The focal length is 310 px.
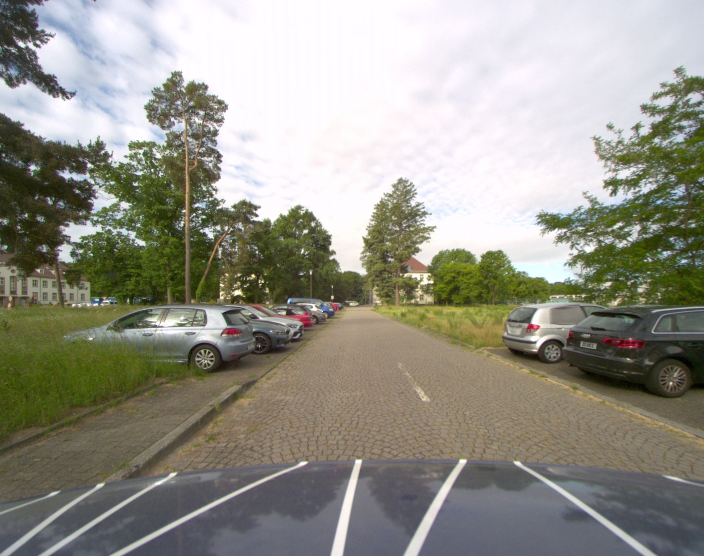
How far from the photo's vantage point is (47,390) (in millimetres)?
4099

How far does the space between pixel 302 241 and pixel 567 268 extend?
72.4 meters

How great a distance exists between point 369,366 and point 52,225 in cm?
813

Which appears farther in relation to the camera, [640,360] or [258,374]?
[258,374]

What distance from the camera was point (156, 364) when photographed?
5.87 metres

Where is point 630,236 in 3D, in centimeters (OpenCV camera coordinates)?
(881, -127, 971)

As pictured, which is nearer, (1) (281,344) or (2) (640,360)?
(2) (640,360)

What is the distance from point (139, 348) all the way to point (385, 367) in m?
5.44

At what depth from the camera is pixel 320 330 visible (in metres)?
17.9

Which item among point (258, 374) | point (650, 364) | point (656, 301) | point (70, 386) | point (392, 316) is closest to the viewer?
point (70, 386)

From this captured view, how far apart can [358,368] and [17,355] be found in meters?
5.96

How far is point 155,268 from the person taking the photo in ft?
166

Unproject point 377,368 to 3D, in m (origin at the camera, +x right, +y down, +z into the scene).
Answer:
(0.65, 2.30, 7.57)

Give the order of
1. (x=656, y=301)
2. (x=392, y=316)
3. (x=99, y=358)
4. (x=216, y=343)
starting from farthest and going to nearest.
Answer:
(x=392, y=316), (x=656, y=301), (x=216, y=343), (x=99, y=358)

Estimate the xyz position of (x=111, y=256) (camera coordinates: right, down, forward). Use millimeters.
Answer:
(-51445, -4297, 68128)

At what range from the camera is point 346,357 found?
8932 mm

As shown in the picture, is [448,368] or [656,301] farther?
[656,301]

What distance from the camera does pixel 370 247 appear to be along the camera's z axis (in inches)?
2880

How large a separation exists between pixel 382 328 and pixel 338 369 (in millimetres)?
11879

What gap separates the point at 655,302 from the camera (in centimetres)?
828

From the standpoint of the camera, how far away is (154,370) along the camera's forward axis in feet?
18.6

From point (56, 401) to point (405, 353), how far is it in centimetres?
809

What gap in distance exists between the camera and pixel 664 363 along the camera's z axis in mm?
4508
